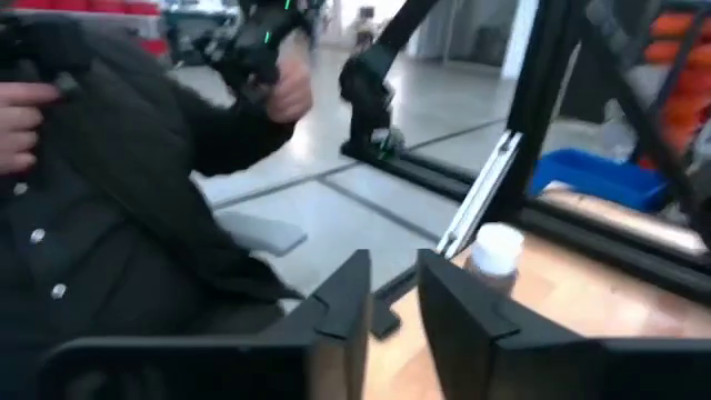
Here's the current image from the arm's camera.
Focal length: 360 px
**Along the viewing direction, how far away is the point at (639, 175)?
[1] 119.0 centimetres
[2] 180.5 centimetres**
2

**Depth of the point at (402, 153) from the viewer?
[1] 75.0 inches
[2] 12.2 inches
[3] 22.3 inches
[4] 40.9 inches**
3

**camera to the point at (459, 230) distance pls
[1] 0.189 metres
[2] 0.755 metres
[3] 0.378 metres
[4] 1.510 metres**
3

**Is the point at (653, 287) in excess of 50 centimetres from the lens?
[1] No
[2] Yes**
1

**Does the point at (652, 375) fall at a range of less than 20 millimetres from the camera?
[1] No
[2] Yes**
1

